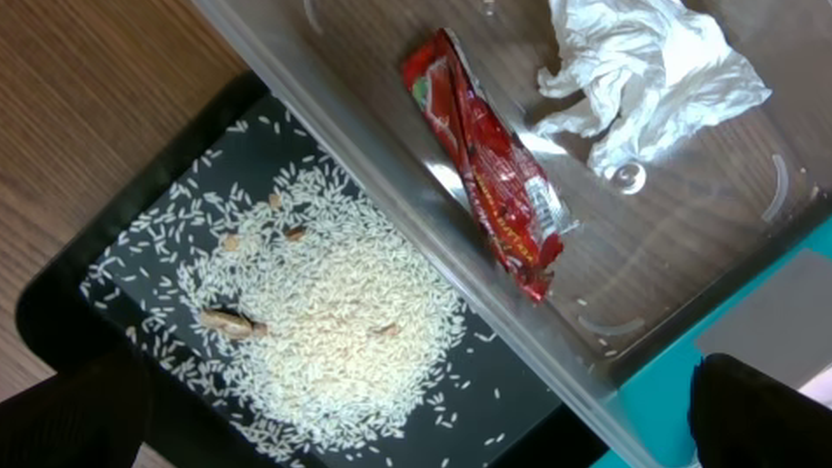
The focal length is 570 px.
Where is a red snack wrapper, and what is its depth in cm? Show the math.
Pixel: (520, 212)
Edges: (423, 45), (548, 263)
Size in the image = √((548 − 423)² + (263 − 45)²) = 251 px
True size ≈ 12.9 cm
Distance from the camera = focal length × true size / size in the image = 570 × 12.9 / 251 = 29.3 cm
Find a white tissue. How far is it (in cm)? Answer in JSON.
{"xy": [656, 68], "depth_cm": 24.5}
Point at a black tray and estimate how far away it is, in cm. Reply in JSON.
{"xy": [69, 332], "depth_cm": 29.4}
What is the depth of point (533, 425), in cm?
33.9
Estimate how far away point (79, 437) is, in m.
0.076
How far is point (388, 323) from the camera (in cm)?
31.9
